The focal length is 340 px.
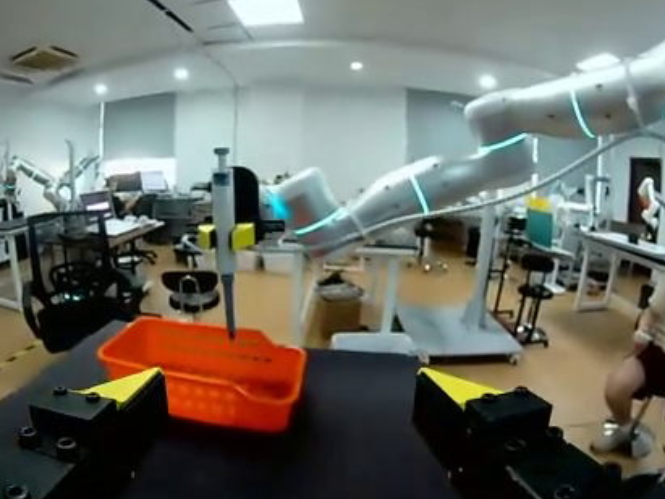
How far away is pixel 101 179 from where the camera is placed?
106.21 inches

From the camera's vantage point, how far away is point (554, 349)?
2139mm

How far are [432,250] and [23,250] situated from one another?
6134mm

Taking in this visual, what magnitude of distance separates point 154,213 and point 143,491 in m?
5.38

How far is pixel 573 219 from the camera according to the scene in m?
3.62

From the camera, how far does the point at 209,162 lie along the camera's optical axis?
5103mm

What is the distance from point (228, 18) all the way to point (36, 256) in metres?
2.74

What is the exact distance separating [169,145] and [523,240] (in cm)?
523.4

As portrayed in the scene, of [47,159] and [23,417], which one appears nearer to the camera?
[23,417]

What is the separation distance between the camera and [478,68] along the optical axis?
11.780 feet

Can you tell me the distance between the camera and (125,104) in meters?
4.89

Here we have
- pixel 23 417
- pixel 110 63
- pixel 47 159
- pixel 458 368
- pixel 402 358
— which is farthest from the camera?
pixel 47 159

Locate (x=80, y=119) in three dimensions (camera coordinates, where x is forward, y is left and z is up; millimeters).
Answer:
(4511, 4356, 2337)

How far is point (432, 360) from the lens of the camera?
2.06m

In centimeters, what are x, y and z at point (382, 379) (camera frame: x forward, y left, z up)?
(56.3, -9.1, -22.5)

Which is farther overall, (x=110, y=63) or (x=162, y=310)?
(x=110, y=63)

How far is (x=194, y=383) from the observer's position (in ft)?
1.25

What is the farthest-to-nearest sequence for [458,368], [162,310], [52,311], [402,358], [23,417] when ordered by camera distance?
[162,310], [458,368], [52,311], [402,358], [23,417]

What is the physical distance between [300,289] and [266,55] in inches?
120.73

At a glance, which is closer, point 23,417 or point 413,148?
point 23,417

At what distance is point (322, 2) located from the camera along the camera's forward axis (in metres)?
2.45

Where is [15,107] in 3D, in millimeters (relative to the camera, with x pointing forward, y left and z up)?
(2962, 4394, 2057)

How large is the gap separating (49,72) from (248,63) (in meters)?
2.70
